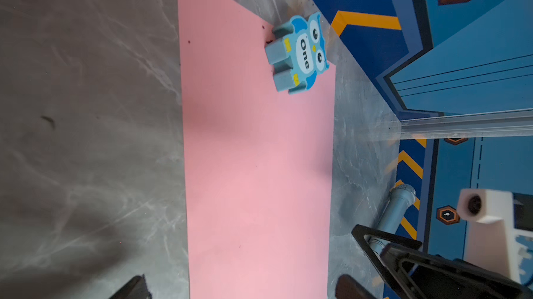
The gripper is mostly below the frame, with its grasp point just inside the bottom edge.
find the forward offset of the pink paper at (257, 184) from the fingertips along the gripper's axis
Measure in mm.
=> About 84 mm, forward only.
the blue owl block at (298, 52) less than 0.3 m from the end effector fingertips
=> yes
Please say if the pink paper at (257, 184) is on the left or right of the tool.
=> My answer: right.
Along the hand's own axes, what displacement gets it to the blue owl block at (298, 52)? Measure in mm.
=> Shift 46 mm right, 98 mm up and 126 mm forward.
